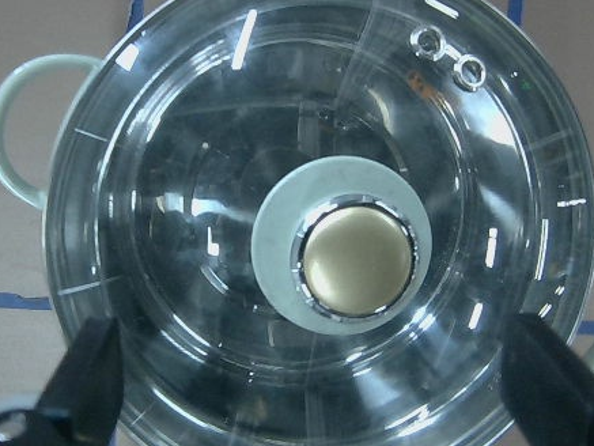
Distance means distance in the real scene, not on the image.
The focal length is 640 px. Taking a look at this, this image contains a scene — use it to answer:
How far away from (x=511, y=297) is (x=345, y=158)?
4.67 inches

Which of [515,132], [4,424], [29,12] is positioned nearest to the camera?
[4,424]

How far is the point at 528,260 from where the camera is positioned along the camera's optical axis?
29.7 centimetres

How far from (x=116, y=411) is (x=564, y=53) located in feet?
1.247

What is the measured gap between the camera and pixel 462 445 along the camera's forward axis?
0.295m

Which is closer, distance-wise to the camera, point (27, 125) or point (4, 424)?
point (4, 424)

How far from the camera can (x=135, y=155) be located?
0.275 metres

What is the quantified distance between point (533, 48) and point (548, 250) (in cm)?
9.1

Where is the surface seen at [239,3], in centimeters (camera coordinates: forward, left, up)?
(26.1, 2.4, 9.2)

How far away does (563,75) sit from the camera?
0.419 metres

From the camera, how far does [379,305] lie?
22.0 cm

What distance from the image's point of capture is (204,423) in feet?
0.950

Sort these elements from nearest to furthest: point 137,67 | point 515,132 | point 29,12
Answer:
point 137,67, point 515,132, point 29,12

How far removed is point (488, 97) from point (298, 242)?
119 millimetres

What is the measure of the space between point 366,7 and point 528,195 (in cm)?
11.1

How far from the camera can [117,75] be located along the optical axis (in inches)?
10.18

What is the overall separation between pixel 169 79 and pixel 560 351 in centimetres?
19.5

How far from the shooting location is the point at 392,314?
23.2 centimetres

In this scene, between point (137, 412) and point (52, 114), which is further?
point (52, 114)

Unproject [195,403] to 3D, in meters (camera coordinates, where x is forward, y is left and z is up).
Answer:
(0.292, 0.046, -0.082)

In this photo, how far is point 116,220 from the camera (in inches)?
11.00

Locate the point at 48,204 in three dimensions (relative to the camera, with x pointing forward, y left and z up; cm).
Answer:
(26.2, 10.5, 0.8)

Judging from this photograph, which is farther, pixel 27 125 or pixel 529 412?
pixel 27 125
